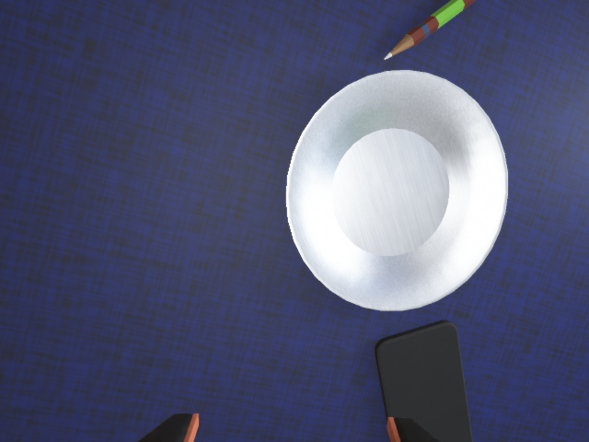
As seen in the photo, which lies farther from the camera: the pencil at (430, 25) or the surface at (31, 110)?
The pencil at (430, 25)

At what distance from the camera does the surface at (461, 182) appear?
0.300 m

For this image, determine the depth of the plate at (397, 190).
0.294 m

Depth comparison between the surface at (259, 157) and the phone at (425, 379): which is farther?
The phone at (425, 379)

